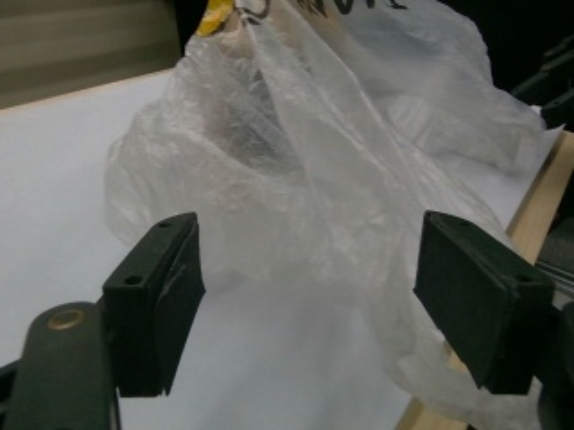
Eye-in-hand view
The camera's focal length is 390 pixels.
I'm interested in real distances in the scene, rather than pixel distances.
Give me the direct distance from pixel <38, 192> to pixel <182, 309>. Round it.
30 centimetres
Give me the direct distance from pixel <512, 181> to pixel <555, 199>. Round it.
5 centimetres
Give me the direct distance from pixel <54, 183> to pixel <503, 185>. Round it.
40 centimetres
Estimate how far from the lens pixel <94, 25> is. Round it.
157 centimetres
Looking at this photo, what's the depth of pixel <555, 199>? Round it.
38 centimetres
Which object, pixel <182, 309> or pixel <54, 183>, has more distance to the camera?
pixel <54, 183>
